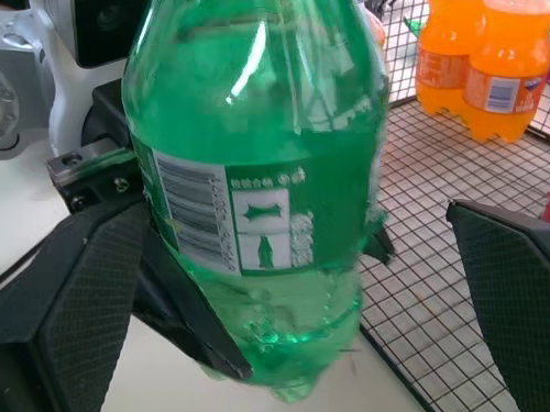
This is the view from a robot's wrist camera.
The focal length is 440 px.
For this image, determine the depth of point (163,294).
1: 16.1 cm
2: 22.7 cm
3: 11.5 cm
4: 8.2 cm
3
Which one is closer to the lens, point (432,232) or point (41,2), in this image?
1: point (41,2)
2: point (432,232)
1
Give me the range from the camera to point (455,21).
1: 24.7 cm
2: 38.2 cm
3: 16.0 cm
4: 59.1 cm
2
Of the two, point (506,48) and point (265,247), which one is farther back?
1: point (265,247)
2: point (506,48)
2
